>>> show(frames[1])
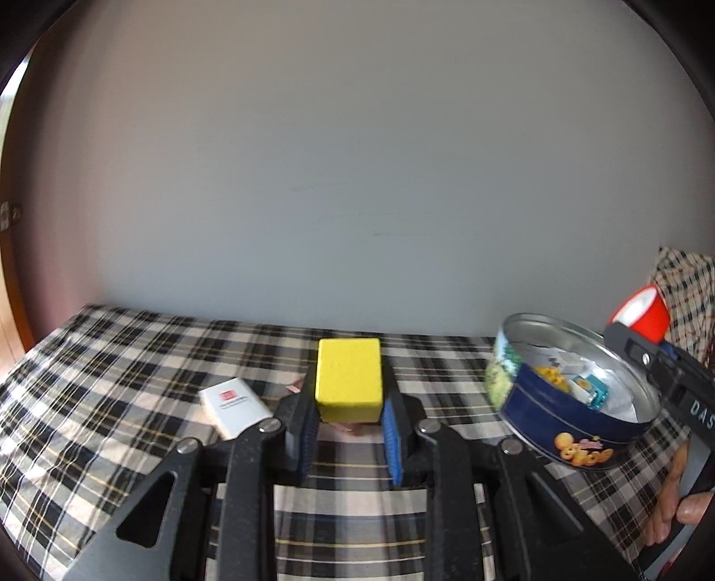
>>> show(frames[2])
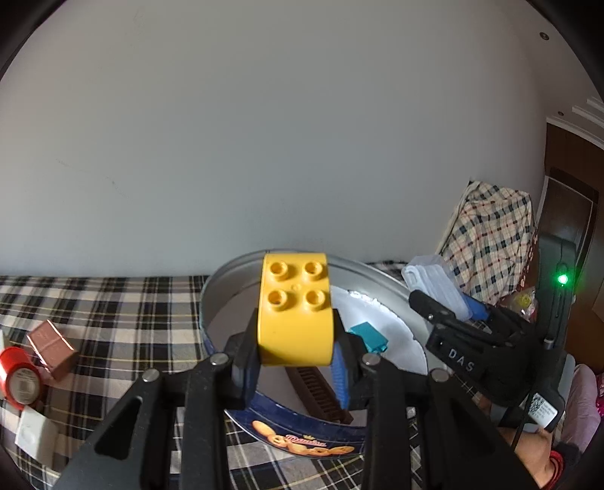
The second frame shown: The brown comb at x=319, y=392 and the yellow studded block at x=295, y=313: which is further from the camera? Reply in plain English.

The brown comb is the farther one.

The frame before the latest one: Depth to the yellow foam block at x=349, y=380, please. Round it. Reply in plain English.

0.10 metres, roughly.

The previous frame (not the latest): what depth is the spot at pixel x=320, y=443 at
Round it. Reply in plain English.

The depth is 0.21 metres.

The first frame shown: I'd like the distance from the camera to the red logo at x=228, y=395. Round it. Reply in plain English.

That's 0.21 metres.

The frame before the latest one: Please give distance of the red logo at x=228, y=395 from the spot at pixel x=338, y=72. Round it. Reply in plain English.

roughly 0.41 metres

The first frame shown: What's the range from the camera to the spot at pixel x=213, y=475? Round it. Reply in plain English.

About 0.06 metres from the camera.

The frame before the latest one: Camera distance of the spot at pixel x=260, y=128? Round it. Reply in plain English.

0.30 metres from the camera.

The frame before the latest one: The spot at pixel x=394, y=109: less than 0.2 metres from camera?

no

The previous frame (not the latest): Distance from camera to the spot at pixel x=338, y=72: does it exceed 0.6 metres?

no

